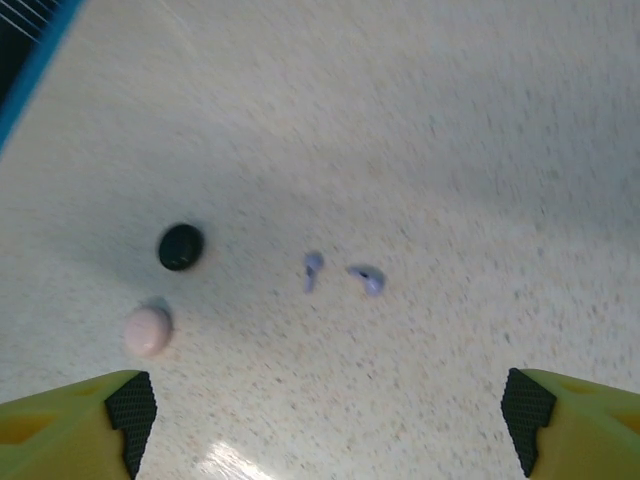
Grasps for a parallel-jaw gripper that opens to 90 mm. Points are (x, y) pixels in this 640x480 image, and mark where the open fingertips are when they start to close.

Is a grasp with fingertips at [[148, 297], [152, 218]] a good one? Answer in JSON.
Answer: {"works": false, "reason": "misses"}

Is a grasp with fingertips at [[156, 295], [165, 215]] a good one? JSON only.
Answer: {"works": false, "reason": "slips"}

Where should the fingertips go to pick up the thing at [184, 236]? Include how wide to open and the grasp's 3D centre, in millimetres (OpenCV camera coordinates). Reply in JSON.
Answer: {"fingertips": [[171, 281], [199, 218]], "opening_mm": 69, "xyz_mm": [-138, 6, 395]}

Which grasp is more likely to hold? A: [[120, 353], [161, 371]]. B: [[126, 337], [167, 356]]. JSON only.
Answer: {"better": "B", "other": "slips"}

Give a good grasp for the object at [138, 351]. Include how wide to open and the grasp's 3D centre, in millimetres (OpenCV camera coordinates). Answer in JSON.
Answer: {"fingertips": [[144, 368], [158, 297]], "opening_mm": 69, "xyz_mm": [-166, 86, 381]}

